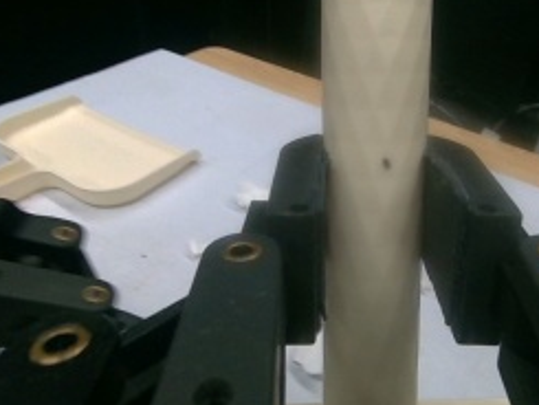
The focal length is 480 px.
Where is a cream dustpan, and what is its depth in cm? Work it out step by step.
Position in the image: (75, 152)
Opposite edges: (1, 145), (197, 159)
Span in the image = √((197 - 1)² + (159 - 145)²) = 196 px
Physical span ≈ 16.3 cm
Distance from the camera = focal length · physical span / span in the image = 480 · 16.3 / 196 = 39.9 cm
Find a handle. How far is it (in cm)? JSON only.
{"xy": [14, 179], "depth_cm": 36.6}
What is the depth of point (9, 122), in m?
0.444
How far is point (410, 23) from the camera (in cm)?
8.9
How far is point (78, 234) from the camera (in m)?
0.120
